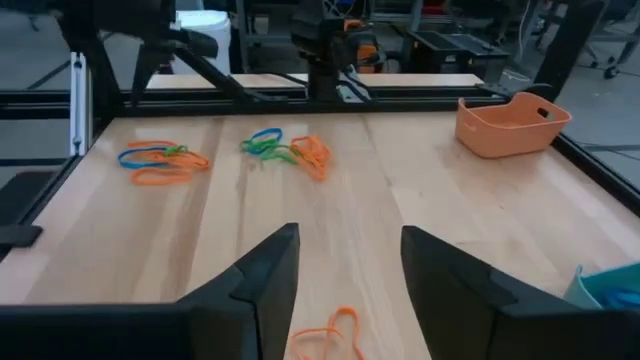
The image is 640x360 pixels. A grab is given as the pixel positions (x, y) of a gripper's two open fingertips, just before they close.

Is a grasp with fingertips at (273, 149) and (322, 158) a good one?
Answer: No

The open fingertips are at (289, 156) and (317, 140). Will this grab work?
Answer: Yes

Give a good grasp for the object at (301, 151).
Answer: [[283, 148], [334, 154]]

